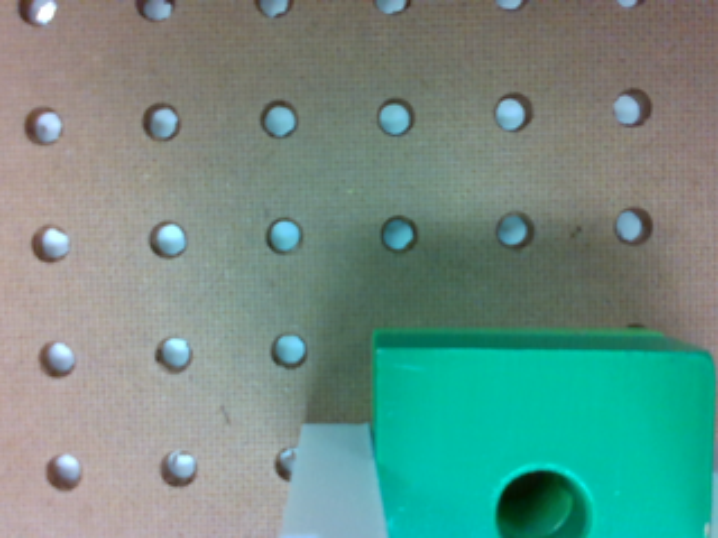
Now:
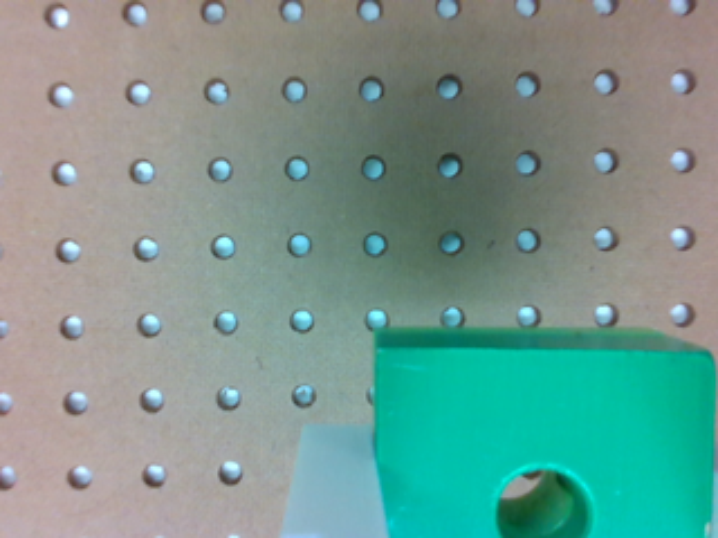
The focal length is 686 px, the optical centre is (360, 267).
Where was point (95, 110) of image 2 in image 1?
out of view
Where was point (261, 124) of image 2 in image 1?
[222, 50]
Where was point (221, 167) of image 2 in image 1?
[162, 117]
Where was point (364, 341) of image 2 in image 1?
hidden
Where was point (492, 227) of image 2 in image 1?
[578, 206]
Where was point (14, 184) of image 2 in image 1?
out of view
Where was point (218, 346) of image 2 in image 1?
[164, 389]
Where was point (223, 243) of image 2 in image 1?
[168, 234]
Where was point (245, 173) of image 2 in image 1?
[200, 127]
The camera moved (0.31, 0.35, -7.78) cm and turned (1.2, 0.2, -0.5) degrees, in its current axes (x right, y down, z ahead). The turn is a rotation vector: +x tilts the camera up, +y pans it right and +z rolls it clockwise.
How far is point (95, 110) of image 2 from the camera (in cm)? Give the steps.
Match in image 1: out of view, so can't triangulate
Estimated depth ~ 22.6 cm
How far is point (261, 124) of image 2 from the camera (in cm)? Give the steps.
Match in image 1: (222, 50)
Lens distortion: small
Without the rotation = (222, 50) rotated by (-1.2, -0.2, 0.5) degrees = (222, 64)
Parallax in y = 64 - 124 = -60 px
Pixels from centre = 64 - 267 = -203 px
Depth = (focal length * move down - pixels from centre * move ahead) / parallax = (686 * 0.35 - (-203) * (-7.78)) / (-60) = (240.1 - 1579.34) / (-60) = -1339.24 / (-60) = 22.3 cm
